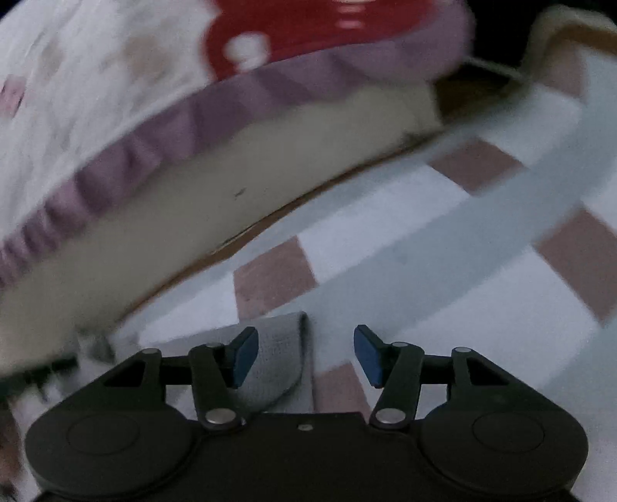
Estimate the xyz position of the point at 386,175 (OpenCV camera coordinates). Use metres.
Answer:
(0.076, -0.081, 0.244)

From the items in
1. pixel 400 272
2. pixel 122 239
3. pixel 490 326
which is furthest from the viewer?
pixel 122 239

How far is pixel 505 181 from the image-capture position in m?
0.18

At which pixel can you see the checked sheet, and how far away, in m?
(405, 301), 0.166 m

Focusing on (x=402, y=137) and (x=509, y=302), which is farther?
(x=402, y=137)

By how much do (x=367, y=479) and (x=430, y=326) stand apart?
0.13m

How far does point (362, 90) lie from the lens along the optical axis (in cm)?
21.6

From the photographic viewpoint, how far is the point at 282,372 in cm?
16.4

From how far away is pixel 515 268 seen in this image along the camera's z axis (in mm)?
140

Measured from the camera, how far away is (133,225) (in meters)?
0.25

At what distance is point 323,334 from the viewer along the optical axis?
17.8 cm

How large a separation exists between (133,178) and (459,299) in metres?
0.27

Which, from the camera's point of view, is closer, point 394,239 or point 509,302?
point 509,302

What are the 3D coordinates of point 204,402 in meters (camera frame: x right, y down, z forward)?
(-0.024, 0.033, 0.059)

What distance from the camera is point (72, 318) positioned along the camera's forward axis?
0.966 ft

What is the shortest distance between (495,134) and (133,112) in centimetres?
32.9

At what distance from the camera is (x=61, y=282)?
25.6 centimetres

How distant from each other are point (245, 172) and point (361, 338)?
193 mm
